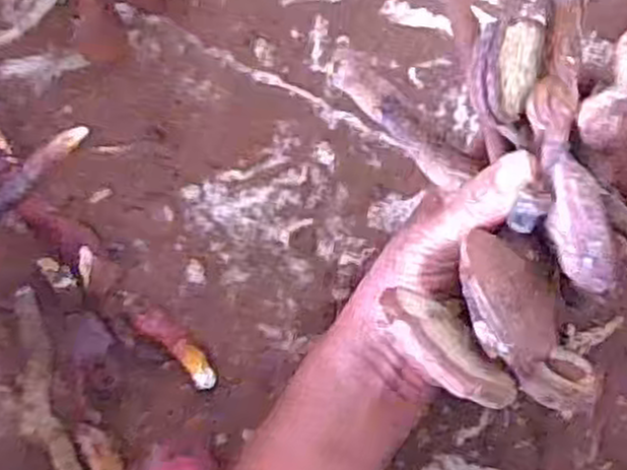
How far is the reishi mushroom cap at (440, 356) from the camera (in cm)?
28.9
